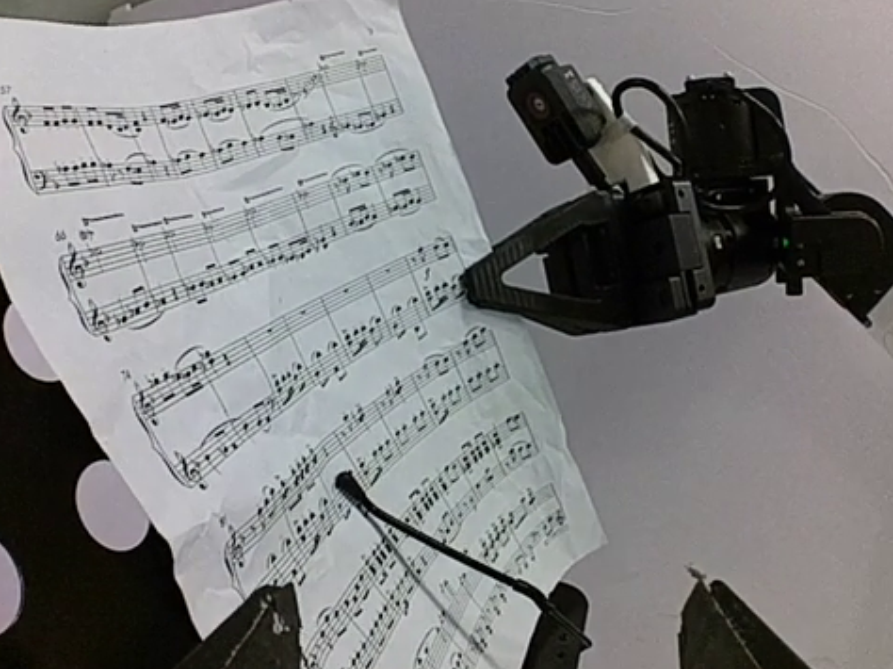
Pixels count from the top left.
1. Teleop check — nudging the hand 0.049 meters forward, would it still be short of the page at pixel (223, 202)? (Y/N)
Y.
2. State the lateral offset of the page at pixel (223, 202) with respect to the gripper tips.
In the left-right direction, the page at pixel (223, 202) is displaced from the claw by 0.083 meters left.
3. Which one, up or down in the camera frame, makes the tool point straight at the page at pixel (223, 202)?
The gripper, to aim squarely at the page at pixel (223, 202), must move in the image up.
